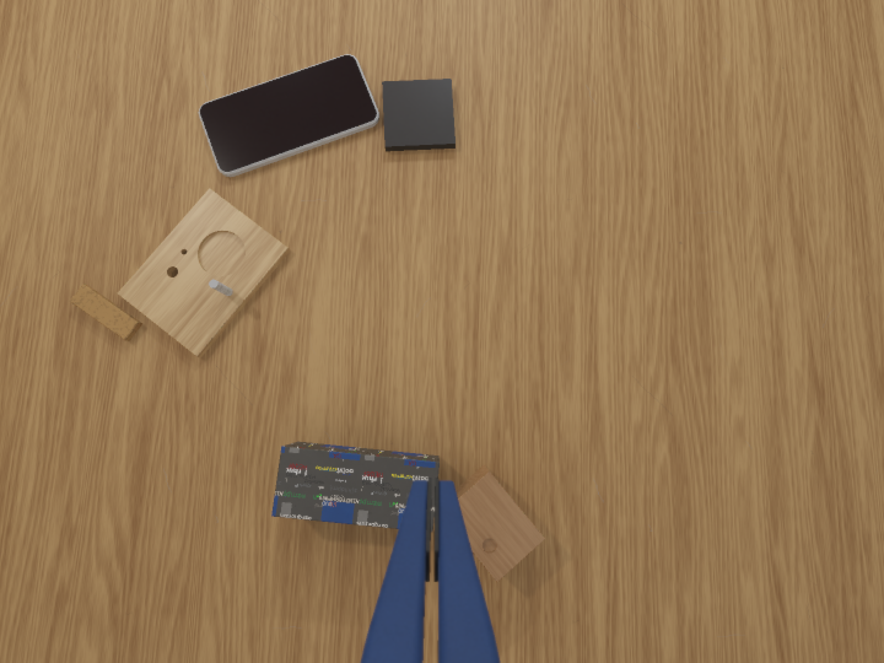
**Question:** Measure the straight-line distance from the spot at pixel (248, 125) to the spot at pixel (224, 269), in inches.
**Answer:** 5.5 inches.

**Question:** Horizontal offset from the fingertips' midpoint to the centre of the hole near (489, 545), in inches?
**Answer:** 3.8 inches.

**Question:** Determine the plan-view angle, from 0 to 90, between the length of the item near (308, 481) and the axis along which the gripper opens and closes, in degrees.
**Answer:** 5 deg.

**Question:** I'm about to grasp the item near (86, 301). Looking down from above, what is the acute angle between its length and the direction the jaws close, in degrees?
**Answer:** 33 deg.

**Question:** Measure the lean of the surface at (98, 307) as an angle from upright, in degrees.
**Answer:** 90 deg.

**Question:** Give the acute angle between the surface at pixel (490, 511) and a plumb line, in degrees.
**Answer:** 90 deg.

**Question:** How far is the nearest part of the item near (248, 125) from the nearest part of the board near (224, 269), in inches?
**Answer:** 0.7 inches.

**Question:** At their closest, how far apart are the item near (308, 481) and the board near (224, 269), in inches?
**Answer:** 4.6 inches.

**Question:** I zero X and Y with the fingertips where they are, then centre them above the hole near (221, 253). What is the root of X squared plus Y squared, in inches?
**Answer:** 9.8 inches.

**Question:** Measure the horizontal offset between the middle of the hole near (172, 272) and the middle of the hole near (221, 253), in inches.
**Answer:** 1.8 inches.

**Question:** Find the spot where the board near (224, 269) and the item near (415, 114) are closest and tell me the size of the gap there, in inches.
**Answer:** 5.2 inches.

